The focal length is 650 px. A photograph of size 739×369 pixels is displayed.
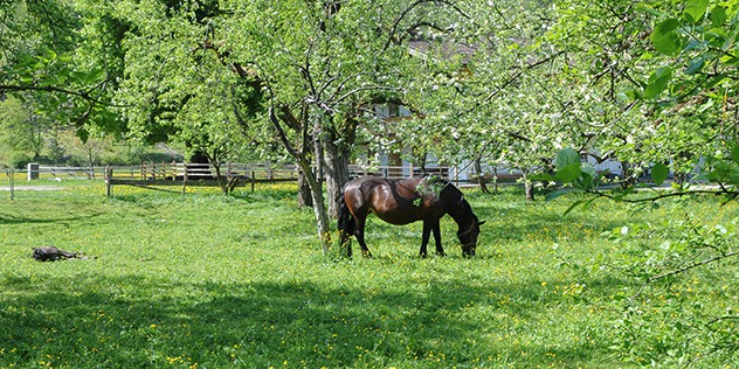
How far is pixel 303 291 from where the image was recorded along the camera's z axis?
37.8 feet

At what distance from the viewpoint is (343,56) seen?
16867 millimetres

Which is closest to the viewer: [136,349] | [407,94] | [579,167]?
[579,167]

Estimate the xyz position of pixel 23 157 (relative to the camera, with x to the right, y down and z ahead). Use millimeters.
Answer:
(-34108, -2761, 64145)

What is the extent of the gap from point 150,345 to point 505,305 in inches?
216

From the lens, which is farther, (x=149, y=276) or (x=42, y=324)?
(x=149, y=276)

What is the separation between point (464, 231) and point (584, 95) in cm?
818

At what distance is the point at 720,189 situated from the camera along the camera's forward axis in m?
2.64

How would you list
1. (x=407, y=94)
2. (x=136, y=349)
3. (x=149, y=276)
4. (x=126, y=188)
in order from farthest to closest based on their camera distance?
1. (x=126, y=188)
2. (x=407, y=94)
3. (x=149, y=276)
4. (x=136, y=349)

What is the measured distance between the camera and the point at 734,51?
2.06 metres

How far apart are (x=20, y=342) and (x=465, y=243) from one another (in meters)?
9.64

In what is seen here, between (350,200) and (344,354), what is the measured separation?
7.52m

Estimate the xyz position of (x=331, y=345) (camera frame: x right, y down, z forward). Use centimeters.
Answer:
(-47, 199, 820)

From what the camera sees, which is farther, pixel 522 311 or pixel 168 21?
pixel 168 21

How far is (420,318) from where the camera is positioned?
9.74 m

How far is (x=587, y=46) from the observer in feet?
24.2

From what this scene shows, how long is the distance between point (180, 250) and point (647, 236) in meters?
13.4

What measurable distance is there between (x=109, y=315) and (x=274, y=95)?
7.34 m

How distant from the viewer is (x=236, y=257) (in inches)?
604

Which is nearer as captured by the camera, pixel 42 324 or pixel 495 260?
pixel 42 324

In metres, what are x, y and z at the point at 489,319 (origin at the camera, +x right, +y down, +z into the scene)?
(1.78, 1.99, 9.72)

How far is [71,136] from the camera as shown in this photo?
2529 inches

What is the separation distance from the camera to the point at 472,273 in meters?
13.0
